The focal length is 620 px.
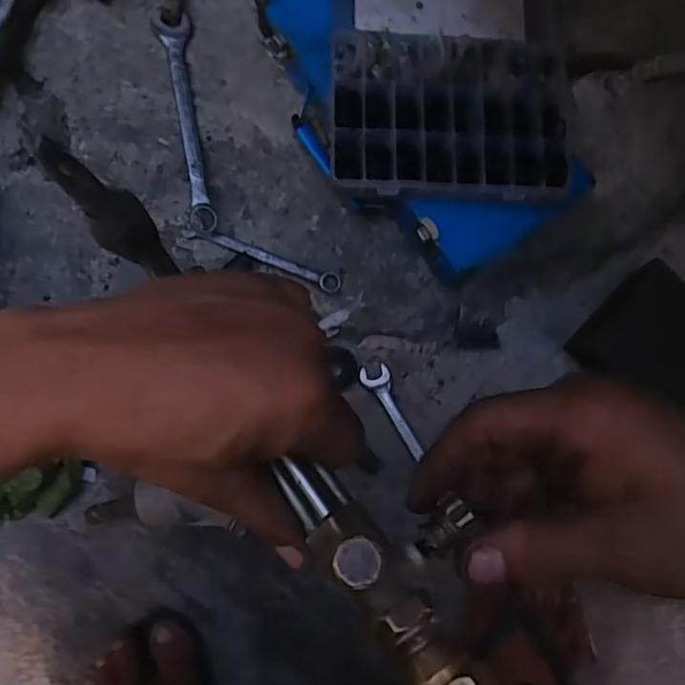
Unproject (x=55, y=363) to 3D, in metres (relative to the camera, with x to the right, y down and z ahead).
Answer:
(-0.094, 0.007, 0.203)

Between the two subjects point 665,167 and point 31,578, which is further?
point 665,167

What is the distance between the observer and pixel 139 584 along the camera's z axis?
544 millimetres

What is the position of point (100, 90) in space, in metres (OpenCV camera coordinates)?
(-0.228, -0.237, 0.581)

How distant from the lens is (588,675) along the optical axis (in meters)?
0.560

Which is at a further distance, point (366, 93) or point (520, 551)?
point (366, 93)

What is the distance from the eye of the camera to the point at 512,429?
0.219 m

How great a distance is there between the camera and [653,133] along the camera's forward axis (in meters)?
0.634

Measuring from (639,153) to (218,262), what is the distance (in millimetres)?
437

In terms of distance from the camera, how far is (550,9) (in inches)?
22.56

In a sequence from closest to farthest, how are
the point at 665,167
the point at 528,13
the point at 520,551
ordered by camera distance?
the point at 520,551, the point at 528,13, the point at 665,167

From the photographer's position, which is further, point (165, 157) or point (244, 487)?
point (165, 157)

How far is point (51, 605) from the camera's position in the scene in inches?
21.31

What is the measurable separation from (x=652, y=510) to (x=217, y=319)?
0.163 meters

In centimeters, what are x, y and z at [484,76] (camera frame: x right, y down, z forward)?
(11.9, -22.4, 52.0)

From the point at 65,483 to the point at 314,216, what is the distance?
1.084 feet

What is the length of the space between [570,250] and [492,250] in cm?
12.2

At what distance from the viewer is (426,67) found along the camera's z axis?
1.715 feet

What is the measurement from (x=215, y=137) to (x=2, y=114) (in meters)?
0.209

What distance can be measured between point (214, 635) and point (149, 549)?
95mm

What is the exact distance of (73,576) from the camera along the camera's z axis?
545 millimetres

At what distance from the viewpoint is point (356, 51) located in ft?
1.688

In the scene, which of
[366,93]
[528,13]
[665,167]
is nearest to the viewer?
[366,93]
